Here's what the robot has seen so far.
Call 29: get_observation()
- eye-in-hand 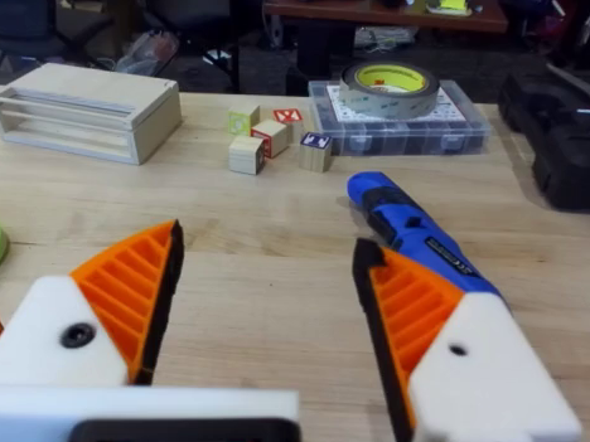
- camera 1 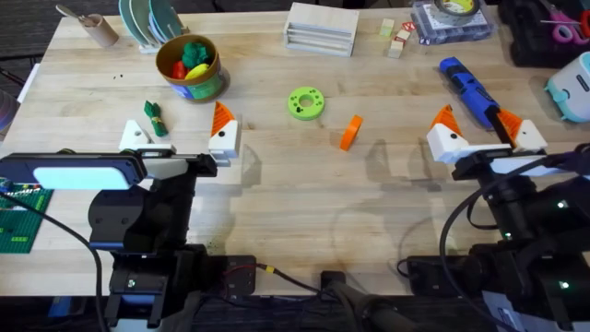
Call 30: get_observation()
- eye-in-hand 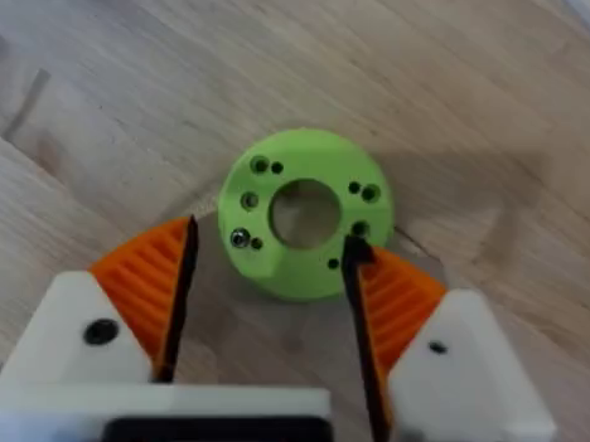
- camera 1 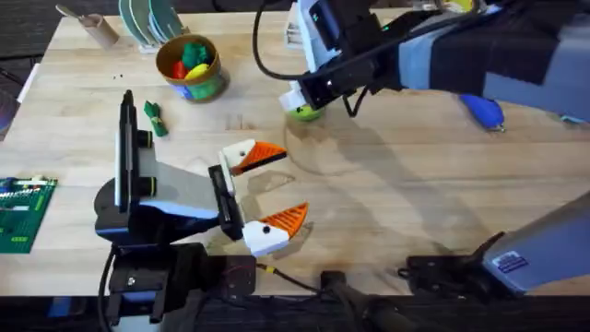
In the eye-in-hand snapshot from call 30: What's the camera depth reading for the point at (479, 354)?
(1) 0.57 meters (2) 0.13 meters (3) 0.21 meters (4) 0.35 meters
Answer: 2
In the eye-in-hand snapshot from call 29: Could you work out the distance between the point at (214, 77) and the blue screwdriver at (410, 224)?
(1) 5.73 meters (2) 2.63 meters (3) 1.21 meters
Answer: 2
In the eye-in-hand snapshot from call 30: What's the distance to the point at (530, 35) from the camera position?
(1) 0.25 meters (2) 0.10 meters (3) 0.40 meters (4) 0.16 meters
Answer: 1
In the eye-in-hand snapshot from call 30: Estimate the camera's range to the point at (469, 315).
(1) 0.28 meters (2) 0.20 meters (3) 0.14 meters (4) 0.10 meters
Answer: 3
